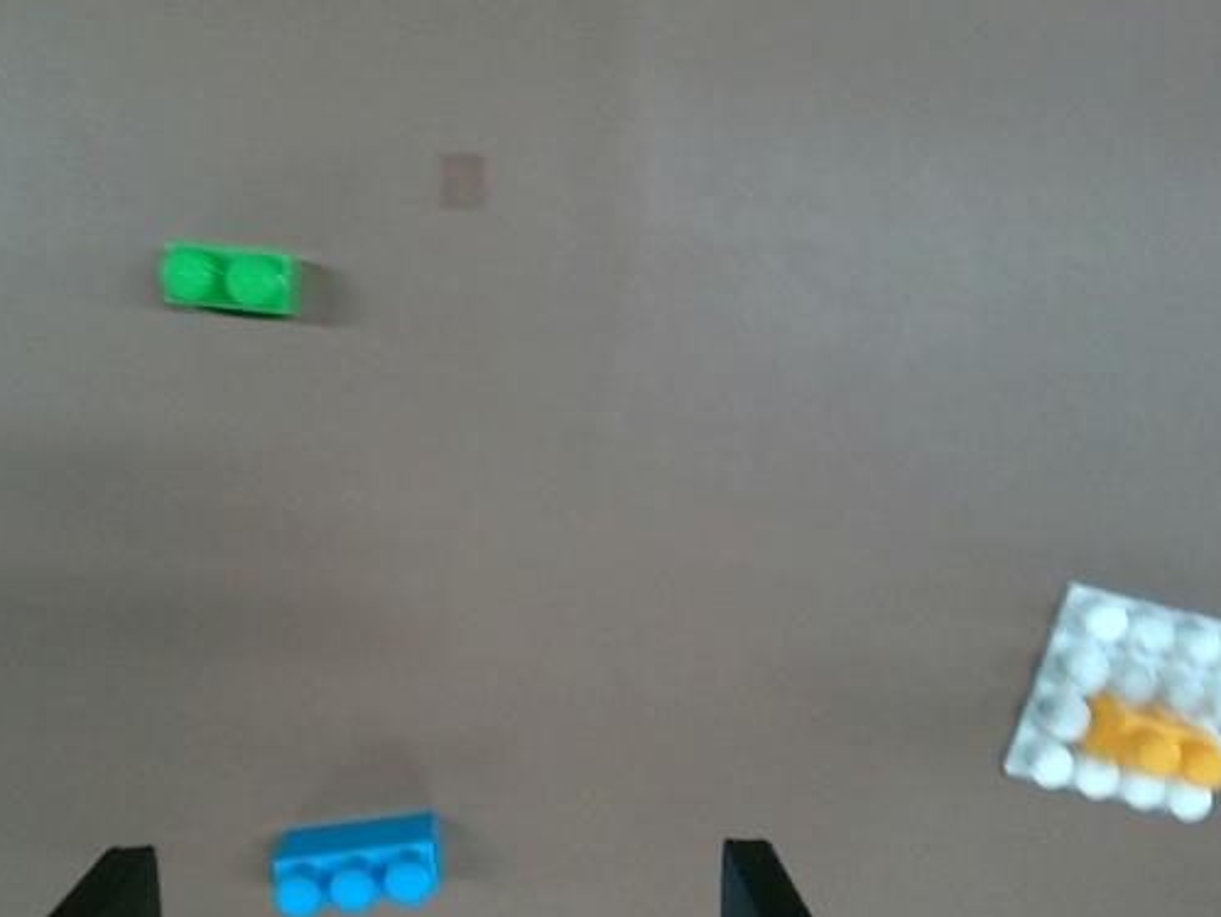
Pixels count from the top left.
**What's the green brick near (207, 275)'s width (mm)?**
31 mm

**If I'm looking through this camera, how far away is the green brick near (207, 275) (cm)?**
48 cm

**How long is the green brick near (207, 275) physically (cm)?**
7 cm

